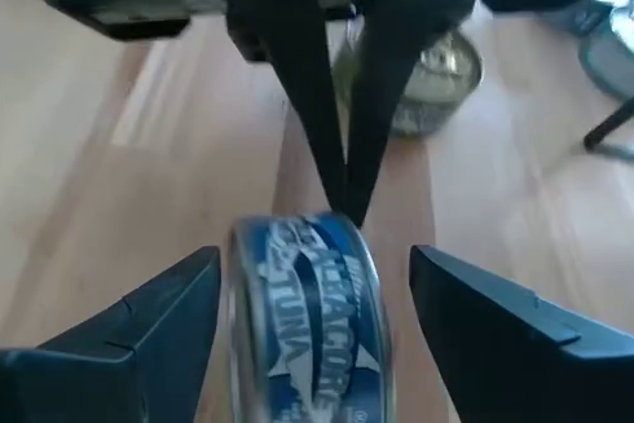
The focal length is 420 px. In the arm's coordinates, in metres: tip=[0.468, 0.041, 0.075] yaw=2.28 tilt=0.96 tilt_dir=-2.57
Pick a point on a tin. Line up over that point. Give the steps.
Tin: pixel (312, 371)
Spot straight below the gripper: (323, 263)
Offset right in the picture ≈ -0.004 m
Offset up in the picture ≈ -0.026 m
Picture right, in the arm's axes = (cos(yaw), sin(yaw)) = (cos(2.28), sin(2.28)) = (-0.651, 0.759)
Picture up, in the arm's axes = (-sin(yaw), cos(yaw)) = (-0.759, -0.651)
Move = offset right · picture right + offset up · picture up = -0.004 · (-0.651, 0.759) + (-0.026) · (-0.759, -0.651) = (0.022, 0.014) m
Target = tip + move = (0.468, 0.041) + (0.022, 0.014) = (0.490, 0.055) m
Length of the move = √(0.022² + 0.014²) = 0.026 m
Already lined up (within 0.02 m)? 0.026 ≥ 0.02, so no
